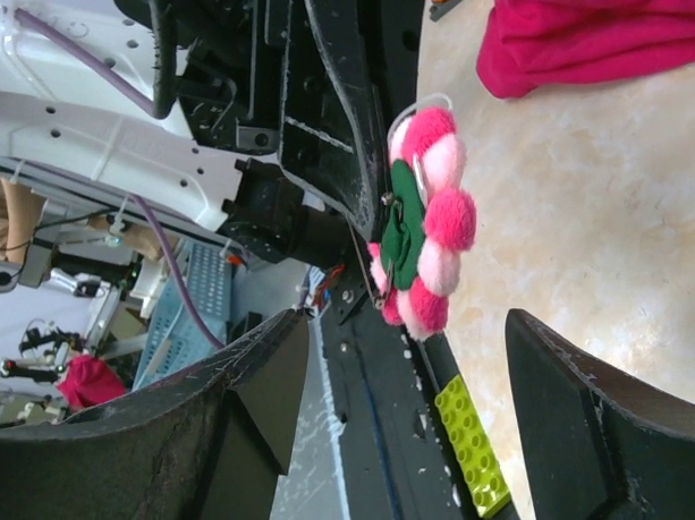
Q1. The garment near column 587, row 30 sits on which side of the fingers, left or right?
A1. right

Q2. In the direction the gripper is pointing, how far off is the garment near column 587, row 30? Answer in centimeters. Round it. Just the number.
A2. 26

